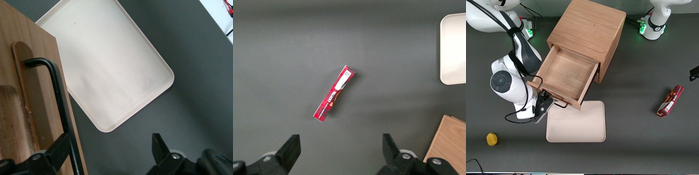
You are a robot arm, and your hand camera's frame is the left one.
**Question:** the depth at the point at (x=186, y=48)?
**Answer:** about 39.5 centimeters

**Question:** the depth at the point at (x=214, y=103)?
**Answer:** about 39.9 centimeters

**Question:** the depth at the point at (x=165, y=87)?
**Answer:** about 40.1 centimeters

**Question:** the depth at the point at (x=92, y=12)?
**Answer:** about 40.4 centimeters

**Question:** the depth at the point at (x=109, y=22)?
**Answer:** about 40.3 centimeters

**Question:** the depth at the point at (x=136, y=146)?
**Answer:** about 41.9 centimeters

